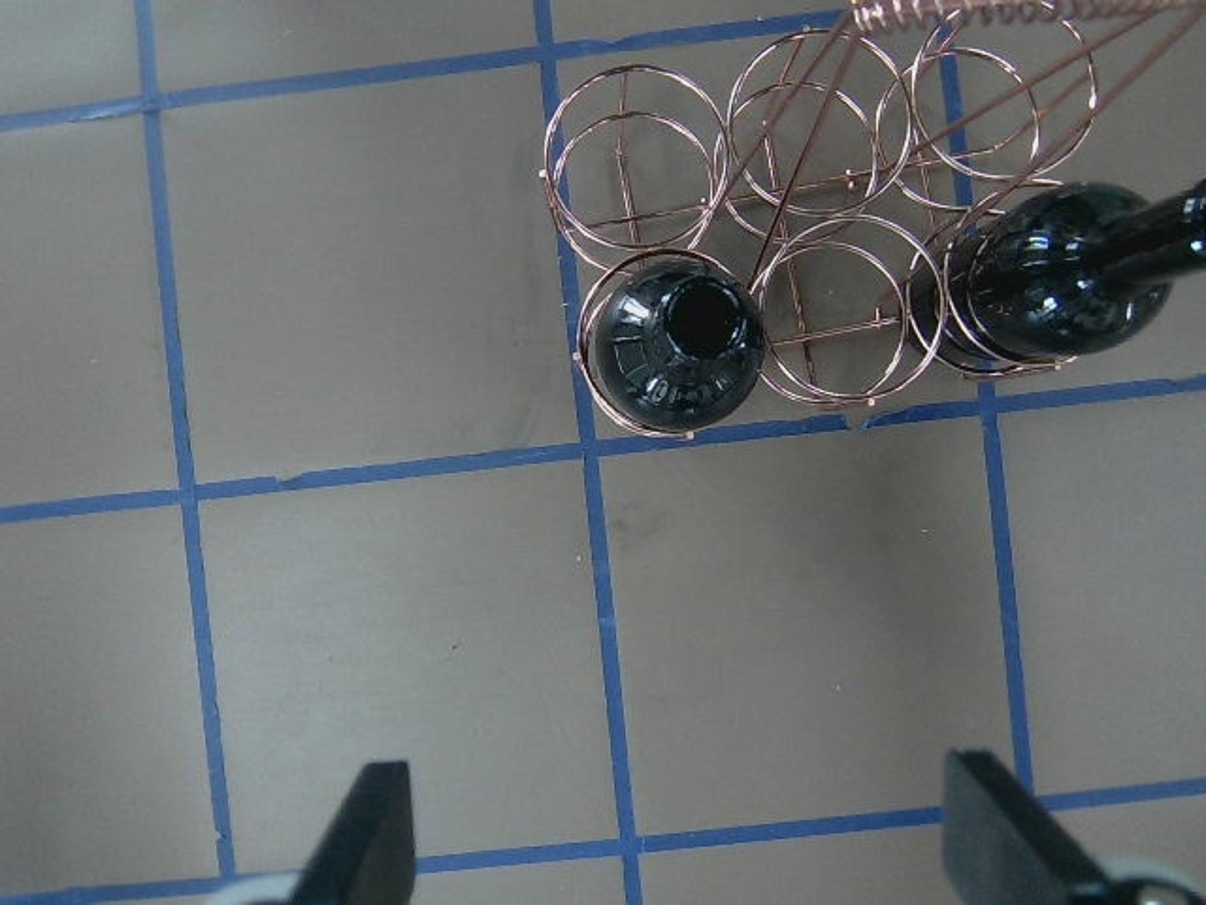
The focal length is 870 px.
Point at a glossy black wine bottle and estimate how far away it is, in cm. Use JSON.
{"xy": [1061, 278], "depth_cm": 34.6}
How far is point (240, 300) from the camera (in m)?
0.53
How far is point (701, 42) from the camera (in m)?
0.52
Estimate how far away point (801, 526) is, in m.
0.52
